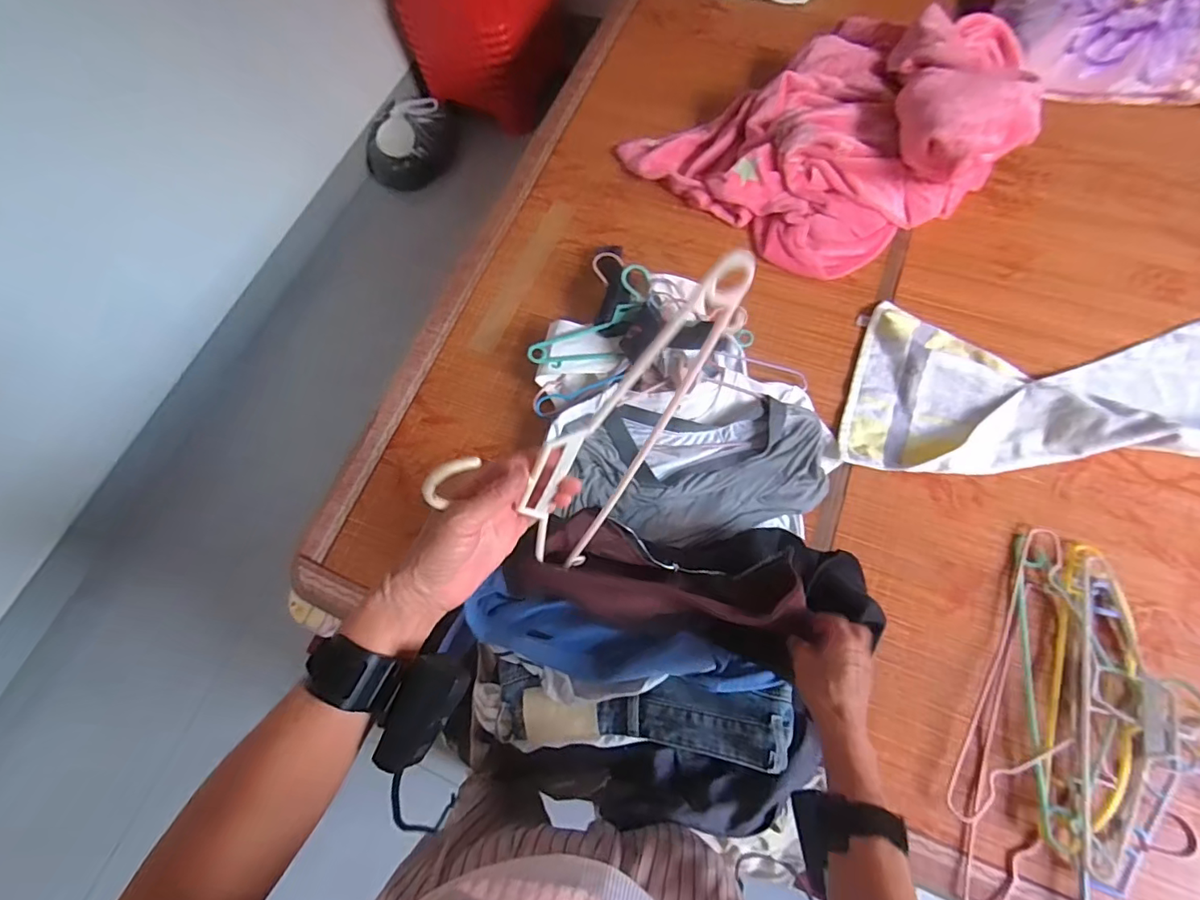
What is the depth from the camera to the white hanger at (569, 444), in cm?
35.9
